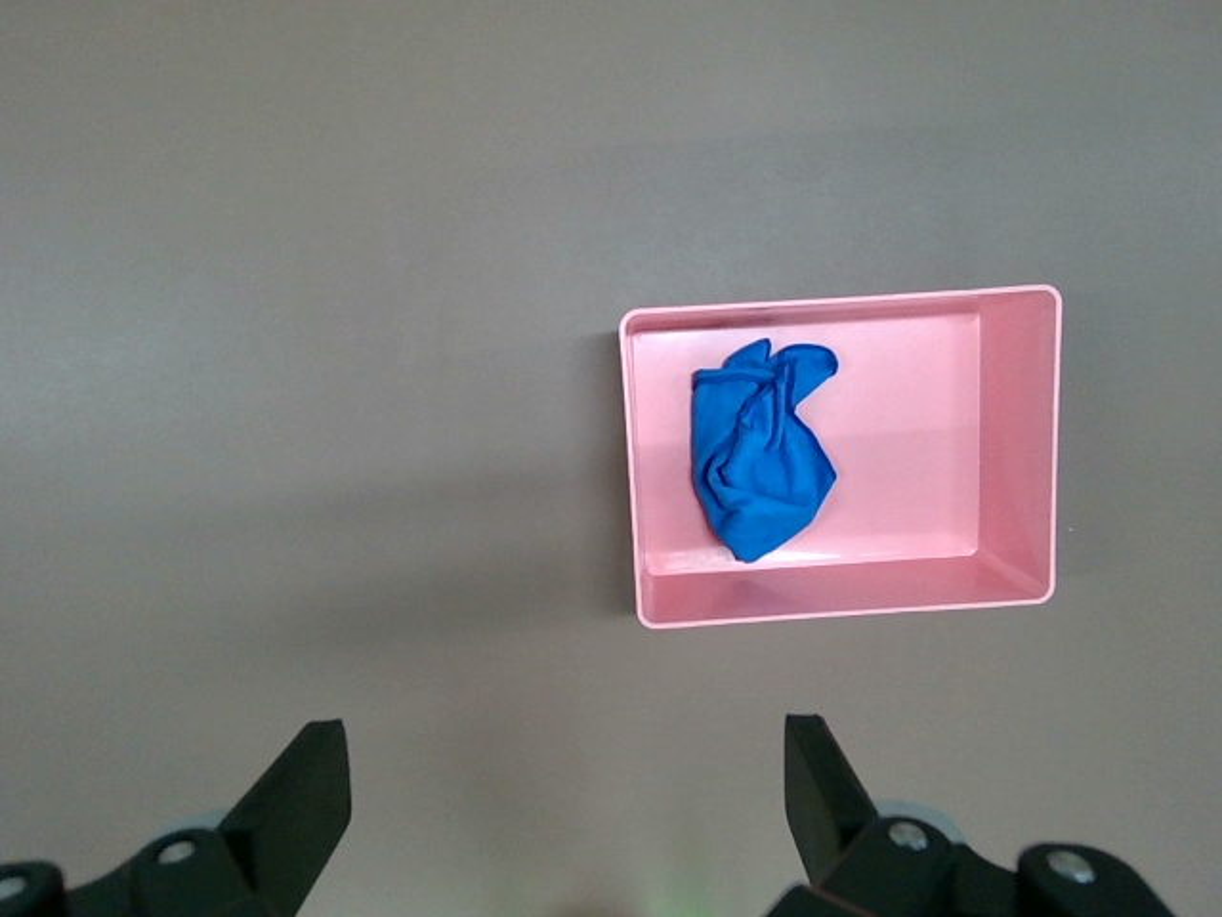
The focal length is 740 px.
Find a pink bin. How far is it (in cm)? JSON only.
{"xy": [936, 415], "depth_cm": 63.8}
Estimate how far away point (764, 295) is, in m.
0.62
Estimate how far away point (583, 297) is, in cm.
62.4
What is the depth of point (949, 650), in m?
0.67
